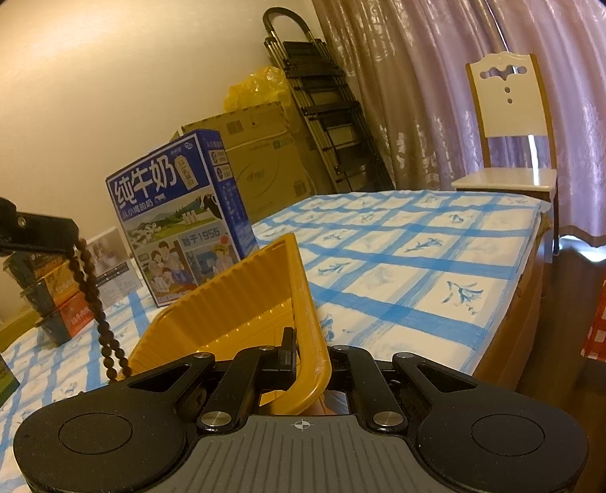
From where the picture was taken, pixel x=125, y=86 is about 1.059 meters away.
From where the picture was taken, pixel x=122, y=162 is about 1.102 meters away.
From where the picture was taken, pixel x=206, y=125 is about 0.829 meters away.
From where the picture was taken, pixel x=295, y=81 is about 1.440 meters away.
